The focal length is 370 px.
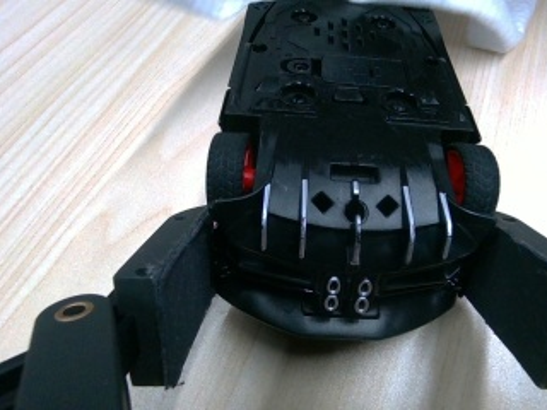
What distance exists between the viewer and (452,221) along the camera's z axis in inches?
2.77

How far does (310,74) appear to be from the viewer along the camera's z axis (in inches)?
3.66

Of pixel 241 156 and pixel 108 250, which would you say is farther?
pixel 108 250

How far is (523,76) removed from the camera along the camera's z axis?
0.458 ft

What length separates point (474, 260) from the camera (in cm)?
8.1

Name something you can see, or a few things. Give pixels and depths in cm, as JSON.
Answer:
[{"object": "toy car", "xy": [346, 161], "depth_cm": 7.4}]

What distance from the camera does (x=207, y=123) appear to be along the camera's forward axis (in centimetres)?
15.3

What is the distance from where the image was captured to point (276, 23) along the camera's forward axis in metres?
0.11

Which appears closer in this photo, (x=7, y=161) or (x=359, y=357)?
(x=359, y=357)

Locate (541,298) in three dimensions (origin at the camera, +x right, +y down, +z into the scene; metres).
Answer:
(0.048, 0.017, 0.062)

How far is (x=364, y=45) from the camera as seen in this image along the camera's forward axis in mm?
101

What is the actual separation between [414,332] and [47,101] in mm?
179

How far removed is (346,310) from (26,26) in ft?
0.75

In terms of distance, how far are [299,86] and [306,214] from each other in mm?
37

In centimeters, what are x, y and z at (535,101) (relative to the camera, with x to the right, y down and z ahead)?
(10.0, -4.0, 13.2)

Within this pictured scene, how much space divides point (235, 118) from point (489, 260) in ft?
0.21

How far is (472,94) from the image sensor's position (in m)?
0.14

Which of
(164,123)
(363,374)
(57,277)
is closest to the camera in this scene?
(363,374)
